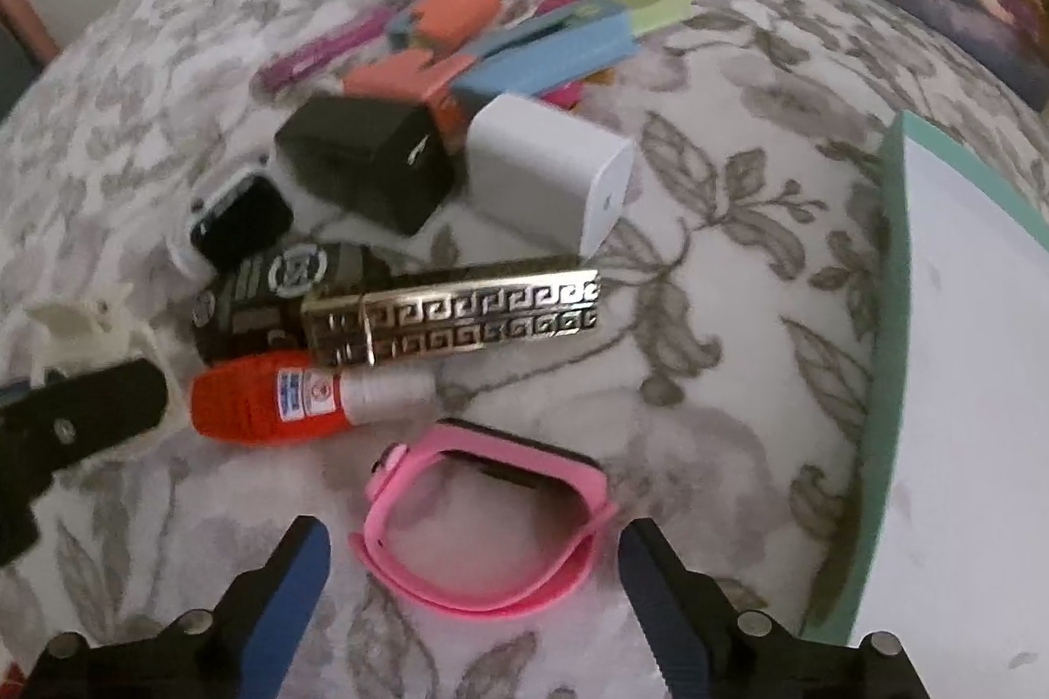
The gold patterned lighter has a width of 22 mm.
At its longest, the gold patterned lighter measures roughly 79 mm.
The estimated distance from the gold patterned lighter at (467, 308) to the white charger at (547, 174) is 43 mm.
